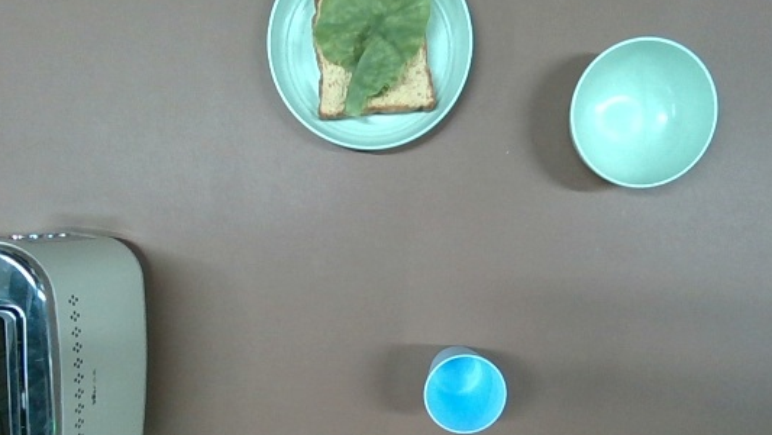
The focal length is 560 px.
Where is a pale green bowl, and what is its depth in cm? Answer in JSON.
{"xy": [642, 110], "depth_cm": 55.2}
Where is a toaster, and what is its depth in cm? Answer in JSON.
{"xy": [32, 382], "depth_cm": 44.3}
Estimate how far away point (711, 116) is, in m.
0.513
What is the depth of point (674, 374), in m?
0.604
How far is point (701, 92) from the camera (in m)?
0.516
